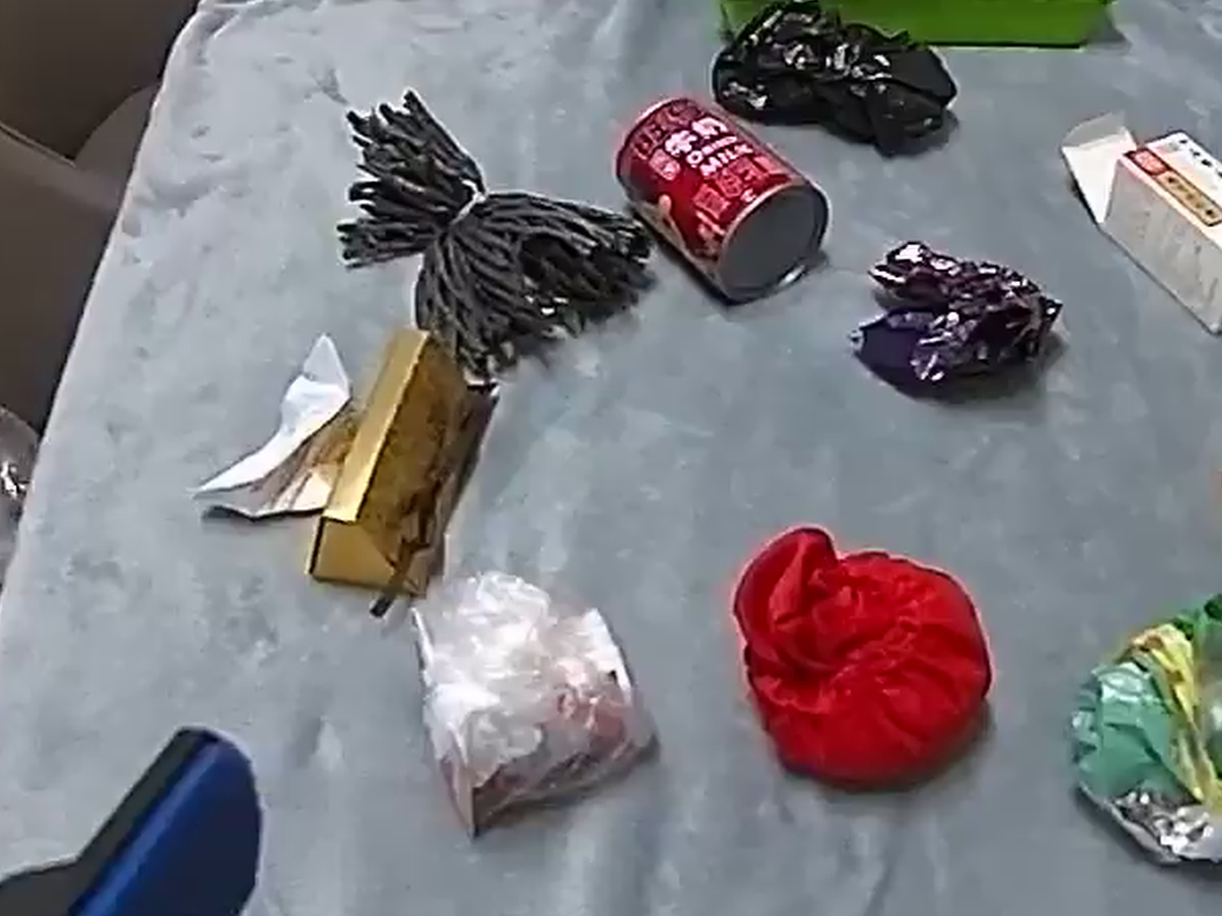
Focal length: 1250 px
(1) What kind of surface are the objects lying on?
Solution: A soft grey-blue cloth
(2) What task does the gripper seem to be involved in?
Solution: It seems to be picking up or sorting assorted packaging and household items.
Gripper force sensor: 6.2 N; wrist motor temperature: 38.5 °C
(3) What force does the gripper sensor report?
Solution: 6.2 N
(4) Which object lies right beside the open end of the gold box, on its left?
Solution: A crumpled white piece of paper or tissue lies next to the gold box on its left.
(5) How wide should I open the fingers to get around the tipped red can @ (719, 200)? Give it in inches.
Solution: 2.5 inches.
